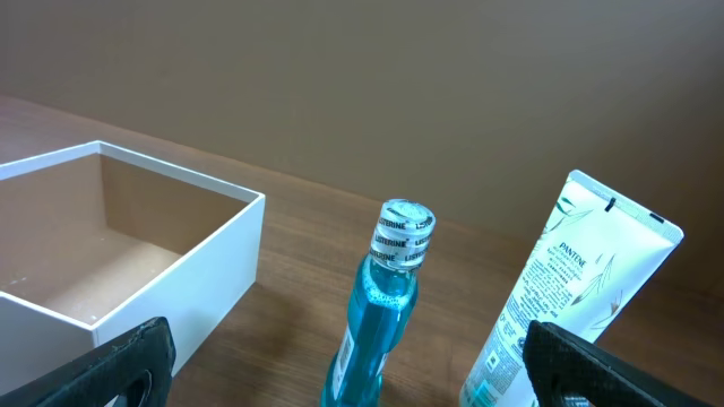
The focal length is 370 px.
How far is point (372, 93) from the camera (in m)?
0.563
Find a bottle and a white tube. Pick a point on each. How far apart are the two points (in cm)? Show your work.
Bottle: pixel (389, 305), depth ≈ 19.8 cm
White tube: pixel (566, 295), depth ≈ 20.6 cm
Offset across the image ≈ 10.1 cm
Depth offset = 20.6 - 19.8 = 0.8 cm
Total distance = sqrt(offset across the image^2 + depth offset^2) = sqrt(10.1^2 + 0.8^2) = 10.1 cm
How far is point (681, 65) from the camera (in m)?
0.477
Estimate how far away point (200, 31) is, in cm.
57.0
